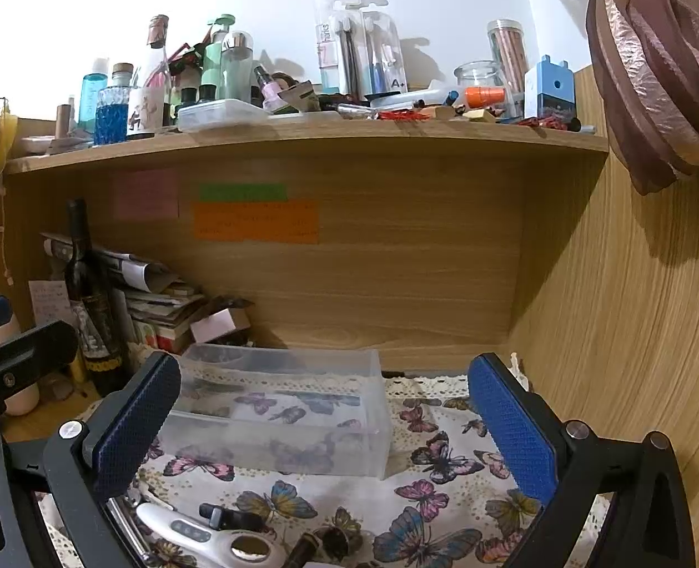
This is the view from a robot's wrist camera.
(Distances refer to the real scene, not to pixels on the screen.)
1. Tell me the distance between pixel column 117, row 24 and pixel column 320, row 253.
Approximately 0.632 metres.
2. Tell me the distance between pixel column 265, row 453 and pixel column 504, row 192.
Approximately 0.466 metres.
3. Tell me the distance between pixel column 311, row 0 and pixel column 39, row 227.
Approximately 0.590 metres.
4. I need to know: is pixel column 311, row 0 over 0.2 metres from the camera? Answer yes or no.
Yes.
5. Please report the distance between the lens and pixel column 504, row 192.
Approximately 0.463 metres.
6. Measured from the camera, is pixel column 117, row 24 farther than pixel column 420, row 478? Answer yes or no.
Yes.
7. Let me know the depth of pixel column 265, row 453.
Approximately 0.311 metres.
